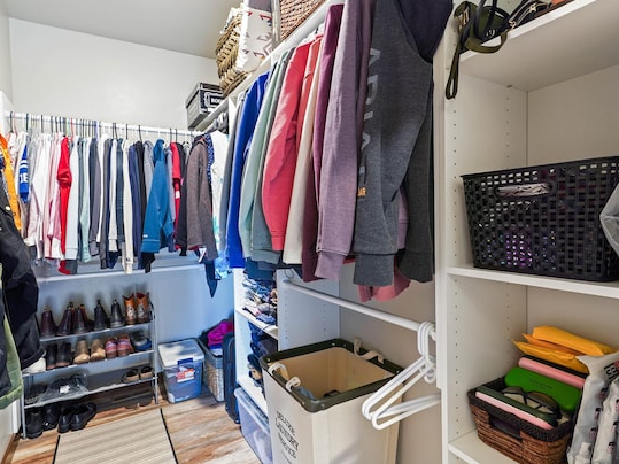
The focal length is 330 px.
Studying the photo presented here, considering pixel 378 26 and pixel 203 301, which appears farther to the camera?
pixel 203 301

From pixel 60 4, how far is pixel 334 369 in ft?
8.94

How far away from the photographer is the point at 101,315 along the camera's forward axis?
2.25 metres

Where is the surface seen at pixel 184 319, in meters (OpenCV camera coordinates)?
(-1.06, 0.74, 2.74)

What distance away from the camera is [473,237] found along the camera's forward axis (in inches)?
32.4

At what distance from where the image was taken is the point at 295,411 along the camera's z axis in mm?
1072

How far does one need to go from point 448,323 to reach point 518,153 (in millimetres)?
524

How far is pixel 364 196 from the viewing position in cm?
70

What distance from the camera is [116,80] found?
2.45 m

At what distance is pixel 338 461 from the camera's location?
1059 millimetres

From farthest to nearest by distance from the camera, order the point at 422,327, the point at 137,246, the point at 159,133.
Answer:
1. the point at 159,133
2. the point at 137,246
3. the point at 422,327

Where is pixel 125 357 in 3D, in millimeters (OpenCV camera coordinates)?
(-1375, 936, 2403)

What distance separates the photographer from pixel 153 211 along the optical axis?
6.19ft

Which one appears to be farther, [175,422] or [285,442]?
[175,422]

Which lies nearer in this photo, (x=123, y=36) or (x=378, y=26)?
(x=378, y=26)

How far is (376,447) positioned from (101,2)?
111 inches

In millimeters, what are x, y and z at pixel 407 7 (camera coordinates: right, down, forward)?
(216, -502, 748)

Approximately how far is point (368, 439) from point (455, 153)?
0.94 m

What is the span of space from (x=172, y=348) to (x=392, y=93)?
2486 millimetres

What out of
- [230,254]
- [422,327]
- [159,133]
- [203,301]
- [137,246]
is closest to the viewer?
[422,327]

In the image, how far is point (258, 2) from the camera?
156 cm

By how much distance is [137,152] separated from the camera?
1.96m

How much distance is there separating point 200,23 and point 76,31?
0.93 metres
